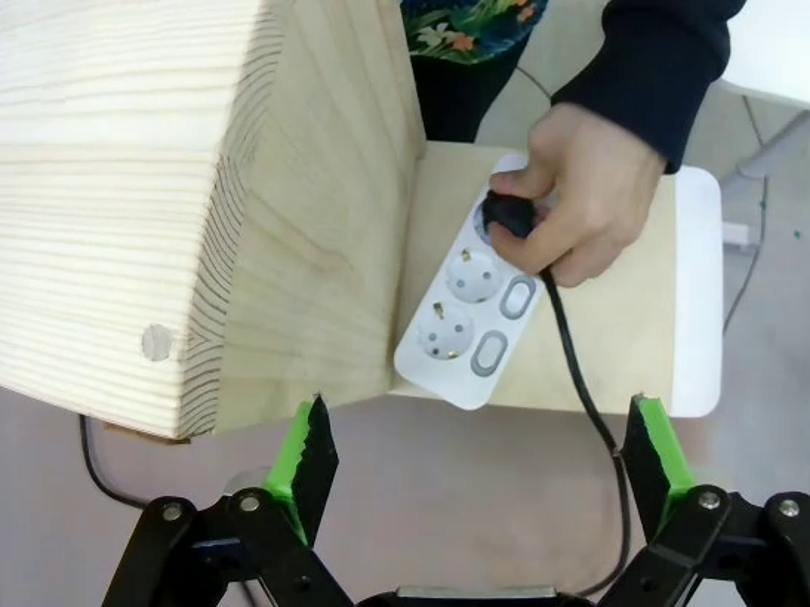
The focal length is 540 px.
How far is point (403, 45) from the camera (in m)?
0.296
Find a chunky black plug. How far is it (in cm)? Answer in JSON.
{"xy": [508, 210], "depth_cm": 34.8}
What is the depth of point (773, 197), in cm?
138.1
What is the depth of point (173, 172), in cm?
10.6
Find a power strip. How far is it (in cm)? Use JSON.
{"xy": [479, 302], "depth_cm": 35.7}
